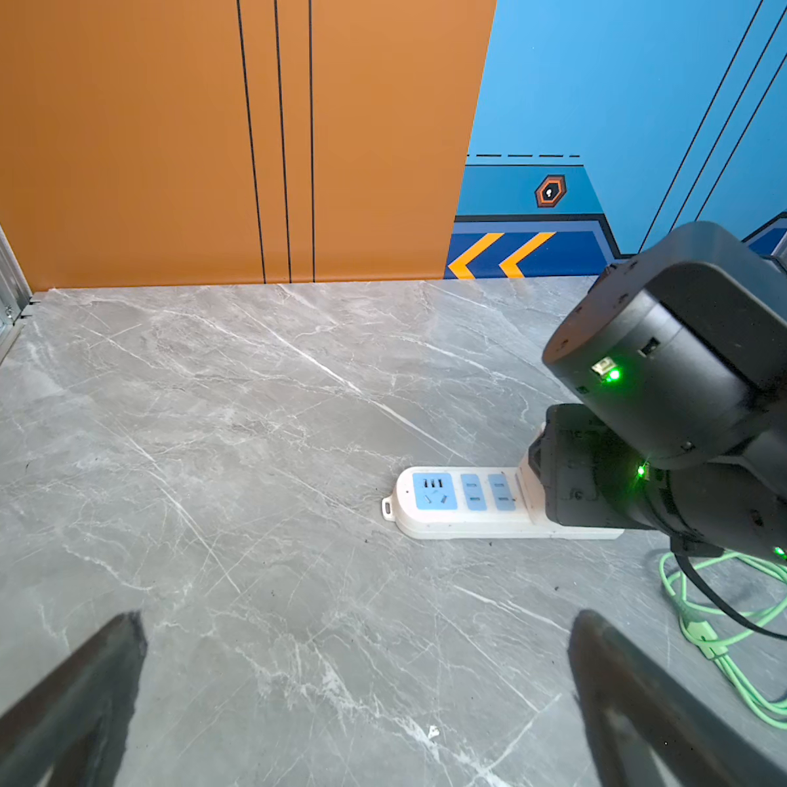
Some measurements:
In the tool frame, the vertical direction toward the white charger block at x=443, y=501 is down.
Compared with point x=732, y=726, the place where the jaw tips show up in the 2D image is higher.
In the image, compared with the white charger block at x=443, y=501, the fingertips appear lower.
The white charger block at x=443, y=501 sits 10.8 inches from the gripper's fingertips.
